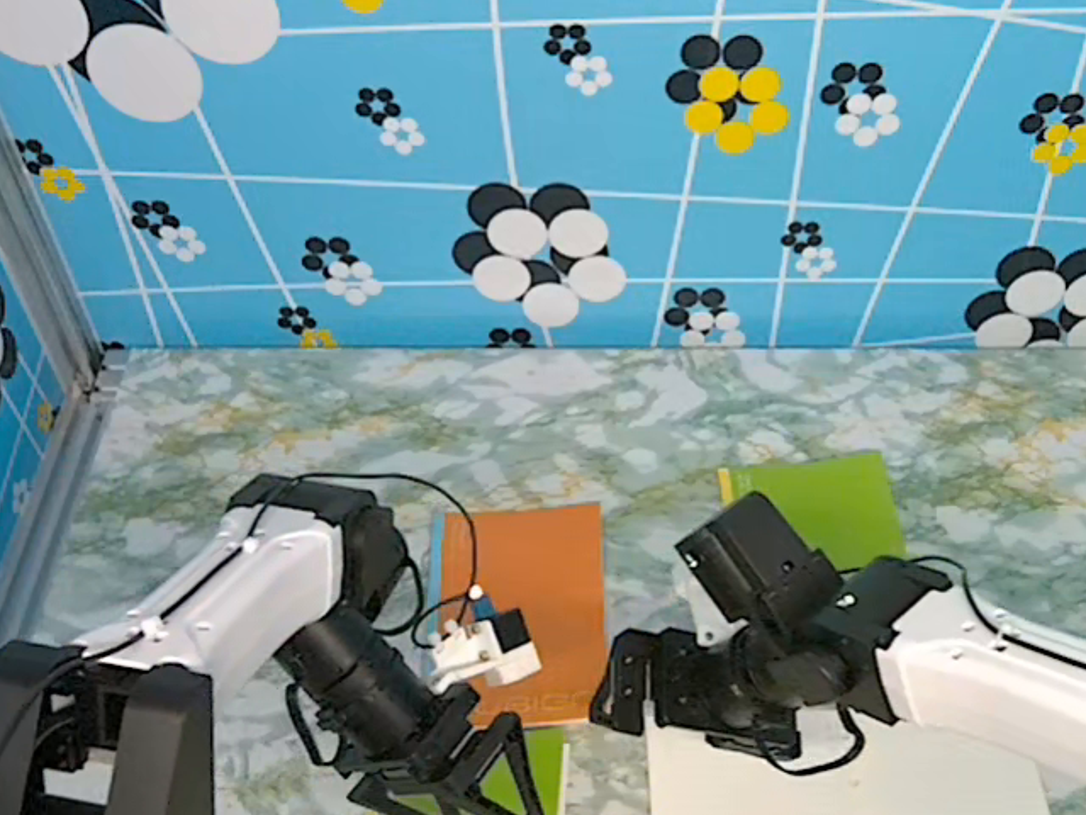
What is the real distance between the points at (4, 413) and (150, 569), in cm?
22.0
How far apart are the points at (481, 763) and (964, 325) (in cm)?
73.5
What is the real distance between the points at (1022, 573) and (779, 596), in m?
0.445
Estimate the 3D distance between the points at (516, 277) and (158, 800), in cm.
78.4
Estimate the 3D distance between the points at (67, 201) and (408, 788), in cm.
68.3
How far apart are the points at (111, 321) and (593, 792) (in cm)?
68.9
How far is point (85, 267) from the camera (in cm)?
118.3
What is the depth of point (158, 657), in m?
0.529
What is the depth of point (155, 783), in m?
0.490
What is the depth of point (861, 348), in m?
1.254
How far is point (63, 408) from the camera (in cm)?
125.7
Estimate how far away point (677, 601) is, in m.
1.058
